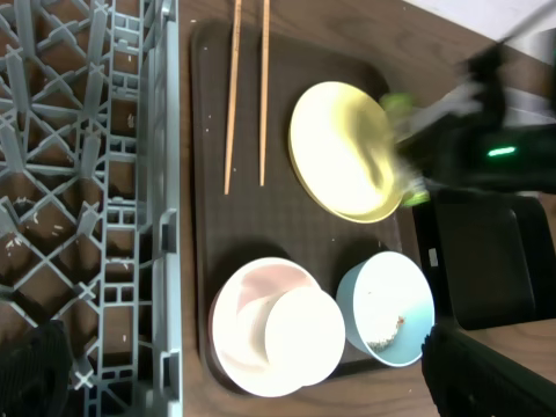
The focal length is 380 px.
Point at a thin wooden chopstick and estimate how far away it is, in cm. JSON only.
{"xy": [236, 23], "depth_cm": 44.9}
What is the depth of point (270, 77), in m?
0.46
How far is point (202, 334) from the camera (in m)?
0.34
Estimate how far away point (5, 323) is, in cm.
28.6
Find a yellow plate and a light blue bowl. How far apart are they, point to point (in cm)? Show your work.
Yellow plate: at (342, 154), depth ≈ 48.2 cm
Light blue bowl: at (388, 273), depth ≈ 43.9 cm
Offset in the image plane ≈ 15.2 cm
Depth offset = 48.2 − 43.9 = 4.3 cm
Straight-line distance = √(offset in the image plane² + depth offset²) = √(15.2² + 4.3²) = 15.8 cm
